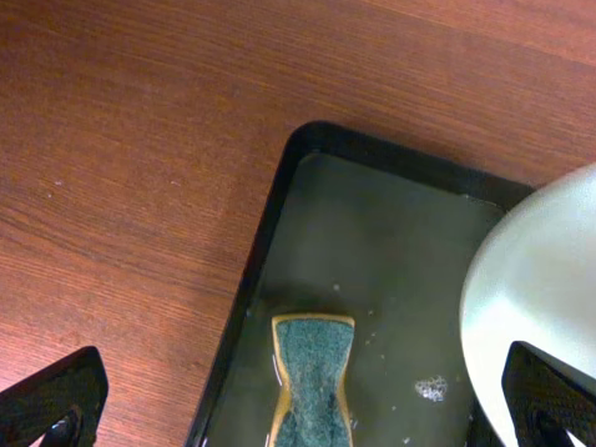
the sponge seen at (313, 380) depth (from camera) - 0.259 m
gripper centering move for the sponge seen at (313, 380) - 0.004 m to the right / 0.132 m down
